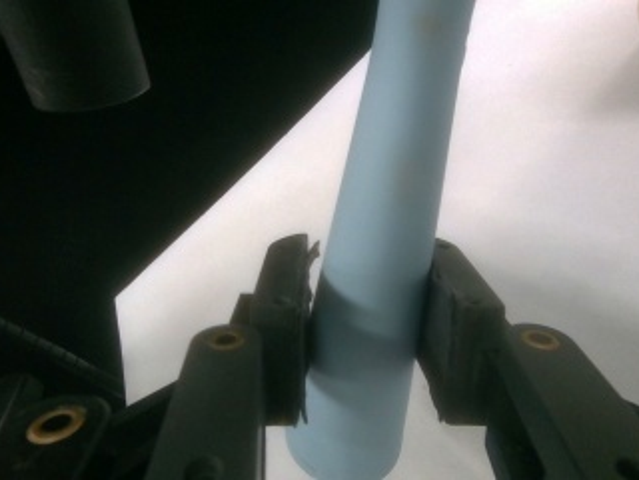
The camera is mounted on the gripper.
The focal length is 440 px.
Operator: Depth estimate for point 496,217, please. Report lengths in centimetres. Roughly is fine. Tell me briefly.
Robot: The image puts point 496,217 at a depth of 20 centimeters.
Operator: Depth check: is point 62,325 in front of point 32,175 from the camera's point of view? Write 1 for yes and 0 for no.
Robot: 0
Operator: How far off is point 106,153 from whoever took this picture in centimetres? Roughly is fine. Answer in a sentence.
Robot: The estimated depth of point 106,153 from the camera is 70 centimeters.
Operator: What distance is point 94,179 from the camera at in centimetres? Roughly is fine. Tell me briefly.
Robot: Point 94,179 is at a depth of 71 centimeters.
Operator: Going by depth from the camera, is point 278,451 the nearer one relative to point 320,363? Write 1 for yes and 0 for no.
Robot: 0
